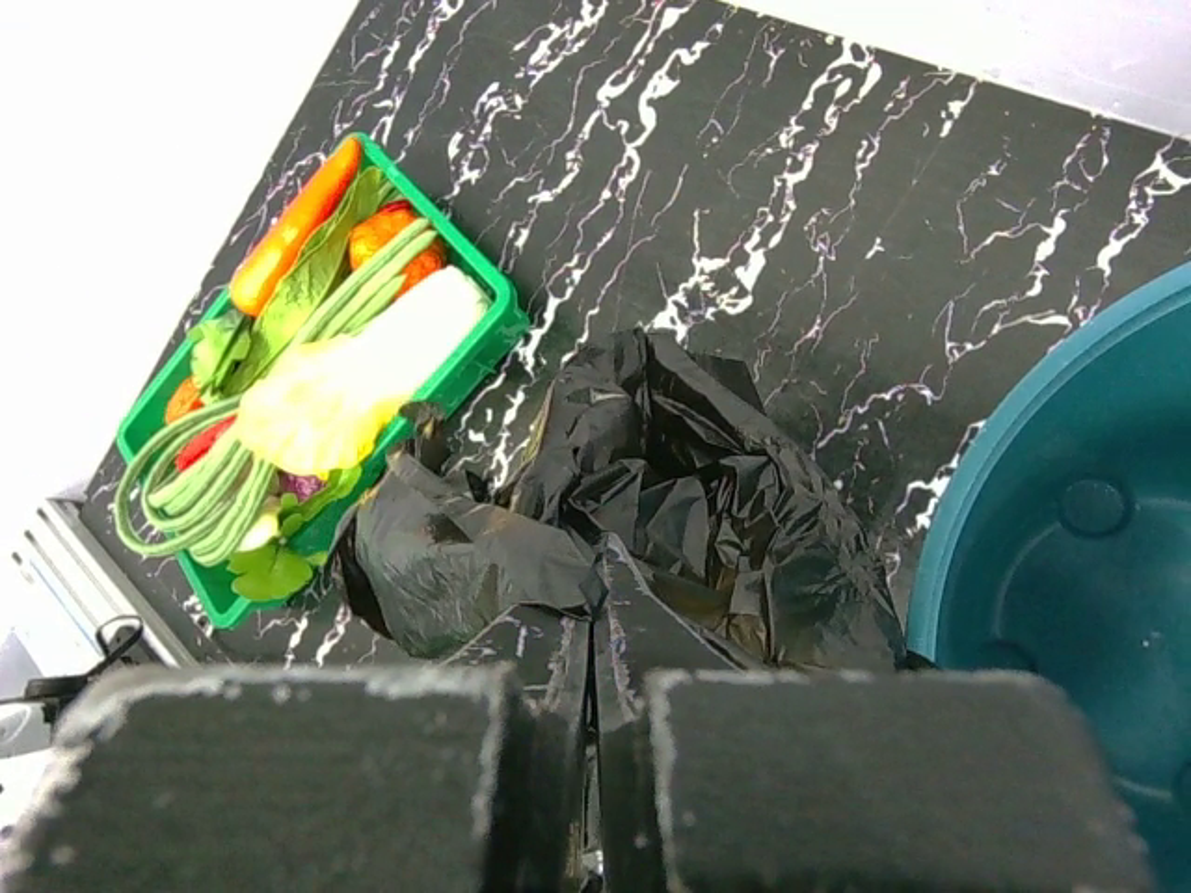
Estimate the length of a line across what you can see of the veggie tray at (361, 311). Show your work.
Actual size ≈ 36.0 cm
Opposite edges: (156, 555), (448, 220)
Apparent size = √((448 − 156)² + (555 − 220)²) = 444 px
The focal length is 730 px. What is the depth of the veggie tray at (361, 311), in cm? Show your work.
Distance from the camera = focal length × actual size / apparent size = 730 × 36.0 / 444 = 59.2 cm
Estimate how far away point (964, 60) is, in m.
0.481
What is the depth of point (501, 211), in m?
0.623
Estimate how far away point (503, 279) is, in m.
0.535
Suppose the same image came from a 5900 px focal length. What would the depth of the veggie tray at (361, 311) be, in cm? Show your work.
Distance from the camera = focal length × actual size / apparent size = 5900 × 36.0 / 444 = 478.4 cm
